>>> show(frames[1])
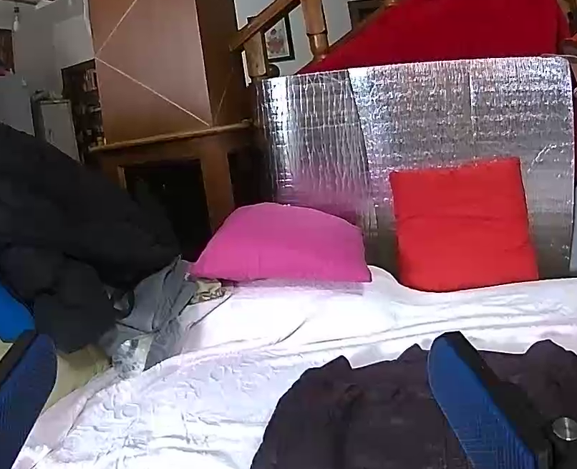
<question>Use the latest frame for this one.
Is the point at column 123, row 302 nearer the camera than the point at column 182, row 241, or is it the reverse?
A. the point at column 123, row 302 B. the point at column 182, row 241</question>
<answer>A</answer>
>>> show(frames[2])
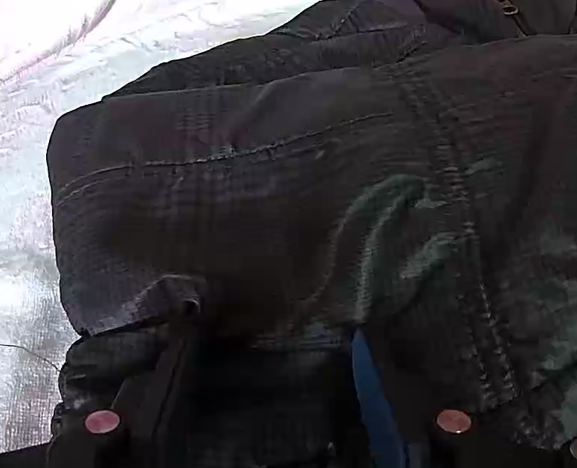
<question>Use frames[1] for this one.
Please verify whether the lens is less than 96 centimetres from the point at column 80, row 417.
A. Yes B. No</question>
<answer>A</answer>
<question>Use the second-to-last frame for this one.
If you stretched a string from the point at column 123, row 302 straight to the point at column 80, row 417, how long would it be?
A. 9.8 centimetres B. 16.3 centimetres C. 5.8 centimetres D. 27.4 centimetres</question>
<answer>D</answer>
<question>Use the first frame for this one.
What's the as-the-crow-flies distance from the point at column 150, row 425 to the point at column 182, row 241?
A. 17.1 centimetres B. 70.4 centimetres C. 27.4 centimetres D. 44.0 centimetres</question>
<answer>B</answer>
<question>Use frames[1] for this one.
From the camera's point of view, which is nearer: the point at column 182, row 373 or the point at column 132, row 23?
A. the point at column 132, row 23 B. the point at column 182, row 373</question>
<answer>B</answer>
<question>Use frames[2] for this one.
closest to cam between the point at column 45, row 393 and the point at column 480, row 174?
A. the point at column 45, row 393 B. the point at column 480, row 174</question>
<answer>B</answer>
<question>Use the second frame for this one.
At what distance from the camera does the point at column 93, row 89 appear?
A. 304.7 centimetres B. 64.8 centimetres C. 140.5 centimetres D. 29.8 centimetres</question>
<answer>D</answer>
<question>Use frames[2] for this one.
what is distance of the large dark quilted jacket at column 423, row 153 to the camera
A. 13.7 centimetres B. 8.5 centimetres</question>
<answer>A</answer>
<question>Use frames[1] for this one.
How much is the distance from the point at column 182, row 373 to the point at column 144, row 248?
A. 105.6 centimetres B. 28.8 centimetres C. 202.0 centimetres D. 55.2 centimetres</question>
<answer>B</answer>
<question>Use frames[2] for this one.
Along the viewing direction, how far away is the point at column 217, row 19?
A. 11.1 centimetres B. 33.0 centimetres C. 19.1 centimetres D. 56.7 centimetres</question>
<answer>B</answer>
